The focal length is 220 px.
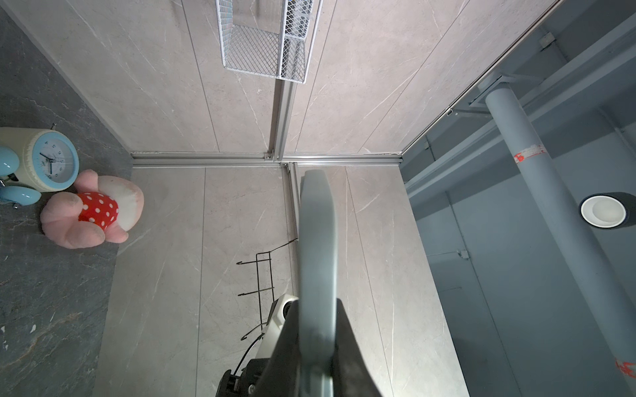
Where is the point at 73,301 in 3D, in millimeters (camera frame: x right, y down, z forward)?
(-447, 195, 408)

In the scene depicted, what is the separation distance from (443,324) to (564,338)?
2.331m

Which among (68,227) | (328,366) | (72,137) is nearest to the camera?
(328,366)

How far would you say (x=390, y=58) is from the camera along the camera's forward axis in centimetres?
51.1

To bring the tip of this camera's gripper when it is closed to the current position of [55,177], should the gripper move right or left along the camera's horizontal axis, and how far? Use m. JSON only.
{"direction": "left", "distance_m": 0.376}

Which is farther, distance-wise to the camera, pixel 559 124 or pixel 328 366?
pixel 559 124

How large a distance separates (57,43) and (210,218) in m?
0.456

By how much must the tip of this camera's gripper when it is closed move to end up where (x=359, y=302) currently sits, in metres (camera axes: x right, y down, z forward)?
(0.131, 0.284, 0.603)

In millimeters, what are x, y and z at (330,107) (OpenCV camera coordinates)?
(35, -213, 624)

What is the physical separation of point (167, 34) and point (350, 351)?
20.77 inches

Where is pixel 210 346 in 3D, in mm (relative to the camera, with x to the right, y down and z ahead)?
(-275, 377, 568)

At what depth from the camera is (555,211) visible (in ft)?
4.381

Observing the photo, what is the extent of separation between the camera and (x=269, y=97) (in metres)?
0.561

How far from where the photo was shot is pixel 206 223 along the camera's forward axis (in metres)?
0.677

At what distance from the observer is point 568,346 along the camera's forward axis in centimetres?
196.4

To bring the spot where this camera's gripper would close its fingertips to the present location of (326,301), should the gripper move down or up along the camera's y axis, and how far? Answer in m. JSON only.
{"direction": "up", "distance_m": 0.020}

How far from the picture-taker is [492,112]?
1.685 metres

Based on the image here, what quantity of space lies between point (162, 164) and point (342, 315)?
79.5 centimetres

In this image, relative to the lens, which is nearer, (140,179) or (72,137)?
(72,137)

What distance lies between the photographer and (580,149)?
1.842 metres

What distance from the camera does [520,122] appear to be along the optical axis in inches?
60.32

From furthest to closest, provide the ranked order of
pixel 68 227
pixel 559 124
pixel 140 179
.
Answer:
pixel 559 124
pixel 140 179
pixel 68 227

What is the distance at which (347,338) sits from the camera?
0.227 feet

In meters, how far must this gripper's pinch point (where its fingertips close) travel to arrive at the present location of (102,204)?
0.493

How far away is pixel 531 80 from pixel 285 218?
7.074ft

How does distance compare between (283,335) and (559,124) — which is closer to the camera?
(283,335)

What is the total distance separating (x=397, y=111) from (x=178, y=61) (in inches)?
22.90
